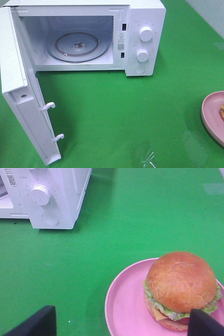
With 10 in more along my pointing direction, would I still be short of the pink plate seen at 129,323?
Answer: Nope
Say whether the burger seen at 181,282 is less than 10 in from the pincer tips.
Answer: Yep
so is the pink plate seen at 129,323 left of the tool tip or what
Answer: Nope
